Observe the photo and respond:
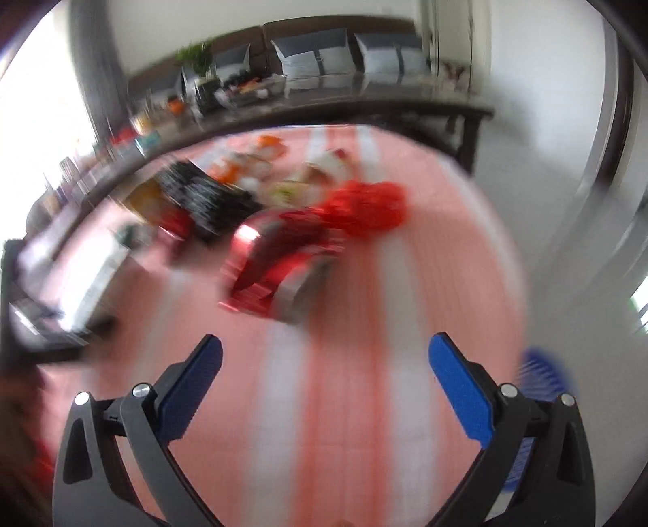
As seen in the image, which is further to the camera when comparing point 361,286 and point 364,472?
point 361,286

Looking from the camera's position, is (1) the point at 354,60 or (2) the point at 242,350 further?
(1) the point at 354,60

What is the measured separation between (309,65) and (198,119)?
1.330m

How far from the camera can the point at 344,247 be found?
0.687ft

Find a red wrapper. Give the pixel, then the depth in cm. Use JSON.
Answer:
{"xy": [373, 203], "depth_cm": 19.8}

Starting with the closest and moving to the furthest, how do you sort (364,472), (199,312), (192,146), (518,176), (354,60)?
(364,472), (199,312), (192,146), (518,176), (354,60)

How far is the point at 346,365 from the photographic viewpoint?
0.473 feet

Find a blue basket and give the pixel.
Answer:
(543, 377)

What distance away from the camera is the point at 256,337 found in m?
0.163

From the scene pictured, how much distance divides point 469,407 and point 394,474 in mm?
70

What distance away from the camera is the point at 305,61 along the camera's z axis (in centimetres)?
137.8

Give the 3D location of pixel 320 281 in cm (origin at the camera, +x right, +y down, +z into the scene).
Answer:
(-0.3, 0.9, 18.8)

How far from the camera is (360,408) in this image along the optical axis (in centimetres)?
12.6

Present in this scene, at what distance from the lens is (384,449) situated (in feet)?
0.352

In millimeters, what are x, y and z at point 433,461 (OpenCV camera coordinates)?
(60, 105, 97)

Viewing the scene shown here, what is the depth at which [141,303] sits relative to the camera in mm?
190

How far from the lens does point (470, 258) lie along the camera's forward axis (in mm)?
187

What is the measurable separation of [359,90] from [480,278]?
66.3cm

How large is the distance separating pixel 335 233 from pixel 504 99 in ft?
9.637

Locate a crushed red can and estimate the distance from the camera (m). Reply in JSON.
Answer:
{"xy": [280, 264], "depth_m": 0.158}
